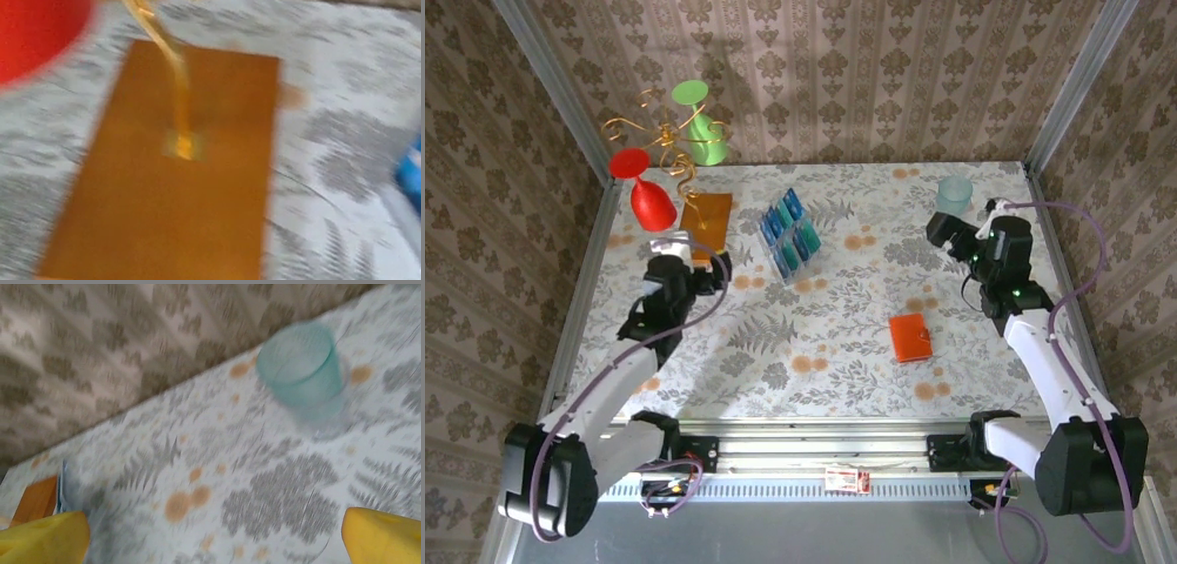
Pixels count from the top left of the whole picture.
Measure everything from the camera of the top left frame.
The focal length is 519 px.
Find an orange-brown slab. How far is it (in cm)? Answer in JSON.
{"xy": [165, 190], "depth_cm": 31.3}
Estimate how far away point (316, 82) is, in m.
0.422
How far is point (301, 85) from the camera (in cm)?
41.9
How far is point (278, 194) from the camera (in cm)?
34.5
